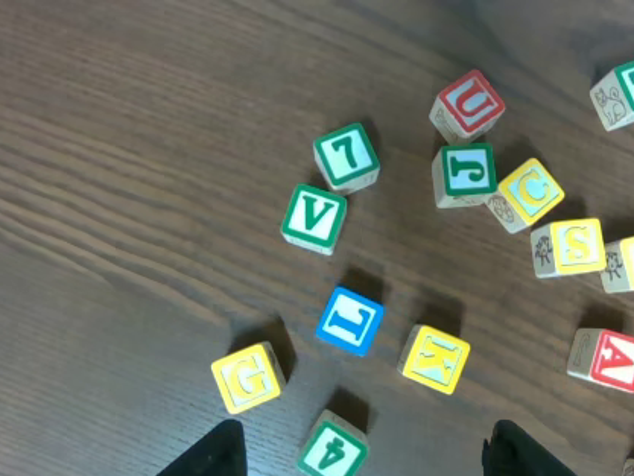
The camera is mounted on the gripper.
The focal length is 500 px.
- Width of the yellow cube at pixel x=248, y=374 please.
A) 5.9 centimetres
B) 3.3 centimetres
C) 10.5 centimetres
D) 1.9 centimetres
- B
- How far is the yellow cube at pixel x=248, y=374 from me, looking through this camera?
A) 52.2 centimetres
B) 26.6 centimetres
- B
